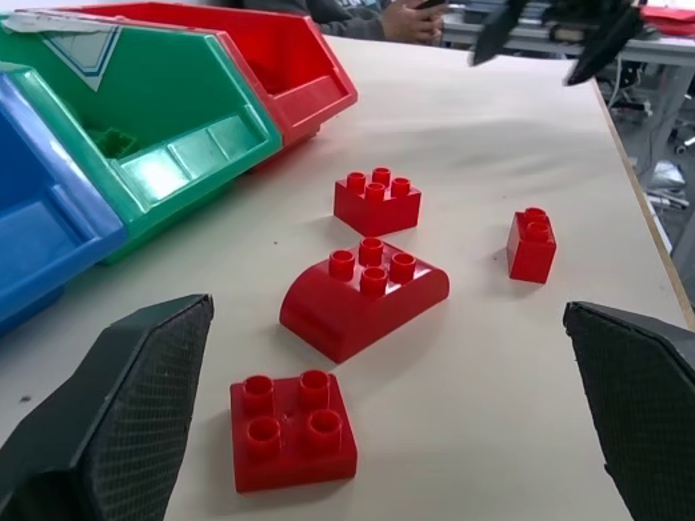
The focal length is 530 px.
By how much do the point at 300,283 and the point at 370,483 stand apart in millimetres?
79

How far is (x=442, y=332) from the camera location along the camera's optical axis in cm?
19.8

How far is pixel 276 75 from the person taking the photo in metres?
0.398

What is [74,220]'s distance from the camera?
0.175 m

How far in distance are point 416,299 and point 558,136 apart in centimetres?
28.7

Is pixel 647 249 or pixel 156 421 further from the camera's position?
pixel 647 249

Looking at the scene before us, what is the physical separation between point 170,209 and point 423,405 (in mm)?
128

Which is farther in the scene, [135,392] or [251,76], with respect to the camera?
[251,76]

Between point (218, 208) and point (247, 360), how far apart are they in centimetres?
12.6

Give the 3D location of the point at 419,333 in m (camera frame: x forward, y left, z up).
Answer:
(0.196, -0.027, -0.028)

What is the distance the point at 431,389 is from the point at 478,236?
119mm

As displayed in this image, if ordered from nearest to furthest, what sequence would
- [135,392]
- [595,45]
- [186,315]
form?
[135,392] < [186,315] < [595,45]

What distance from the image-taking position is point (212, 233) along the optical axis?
258 millimetres

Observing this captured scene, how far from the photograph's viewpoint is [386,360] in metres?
0.183

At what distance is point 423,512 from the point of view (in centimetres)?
13.0

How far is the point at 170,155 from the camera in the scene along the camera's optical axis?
0.229 metres

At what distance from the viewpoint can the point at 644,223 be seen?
0.956 feet

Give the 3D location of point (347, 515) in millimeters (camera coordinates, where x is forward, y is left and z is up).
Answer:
(130, 0, -65)

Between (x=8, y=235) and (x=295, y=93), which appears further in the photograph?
(x=295, y=93)

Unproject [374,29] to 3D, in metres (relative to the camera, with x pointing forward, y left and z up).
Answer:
(1.109, -0.055, 0.484)

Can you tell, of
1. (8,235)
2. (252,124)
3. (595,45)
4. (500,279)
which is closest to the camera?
(8,235)

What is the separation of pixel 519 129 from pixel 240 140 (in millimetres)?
259

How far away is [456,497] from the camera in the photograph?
0.135 m
